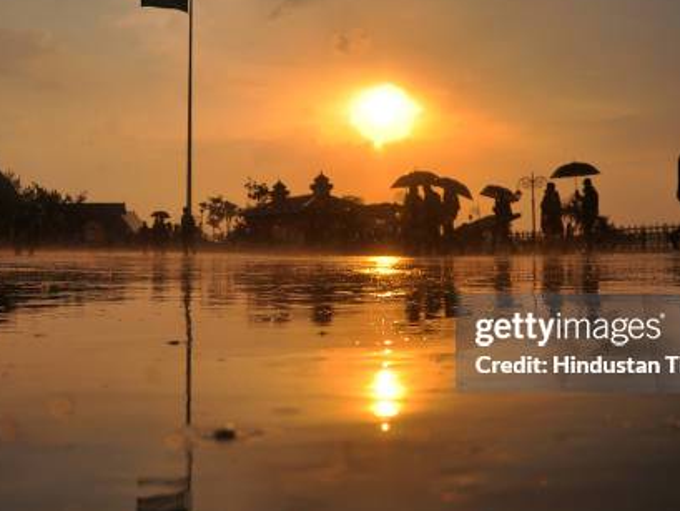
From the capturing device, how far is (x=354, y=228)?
73476 mm

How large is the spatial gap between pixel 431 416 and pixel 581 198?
28150 millimetres

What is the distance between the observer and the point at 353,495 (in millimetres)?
2449

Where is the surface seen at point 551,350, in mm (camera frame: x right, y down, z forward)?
(1068, 479, 5561)

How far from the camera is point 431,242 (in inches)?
1394

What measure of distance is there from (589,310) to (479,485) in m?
5.98

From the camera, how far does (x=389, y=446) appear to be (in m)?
3.02

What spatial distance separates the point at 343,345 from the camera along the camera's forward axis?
5900 mm

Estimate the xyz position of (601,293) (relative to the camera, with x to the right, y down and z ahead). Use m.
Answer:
(2.43, 0.36, 10.22)

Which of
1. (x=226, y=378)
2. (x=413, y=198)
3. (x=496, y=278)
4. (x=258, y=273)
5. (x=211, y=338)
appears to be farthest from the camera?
(x=413, y=198)

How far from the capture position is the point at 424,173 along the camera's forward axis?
36.4 metres

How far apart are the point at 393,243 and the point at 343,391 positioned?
58.2m

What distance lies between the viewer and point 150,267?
2365cm

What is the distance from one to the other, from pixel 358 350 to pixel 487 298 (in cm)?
456

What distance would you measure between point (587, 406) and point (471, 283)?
945 centimetres

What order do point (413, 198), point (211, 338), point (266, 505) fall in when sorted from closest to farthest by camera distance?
point (266, 505) < point (211, 338) < point (413, 198)

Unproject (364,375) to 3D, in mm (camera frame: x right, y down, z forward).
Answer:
(105, 505, 4656)

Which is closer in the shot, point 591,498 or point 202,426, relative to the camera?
point 591,498

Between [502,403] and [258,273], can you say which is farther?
[258,273]

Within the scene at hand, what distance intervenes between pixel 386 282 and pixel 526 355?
8893 millimetres

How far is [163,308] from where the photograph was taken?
30.5ft

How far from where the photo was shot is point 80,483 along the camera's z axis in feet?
8.60

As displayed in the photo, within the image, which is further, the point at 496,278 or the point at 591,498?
the point at 496,278
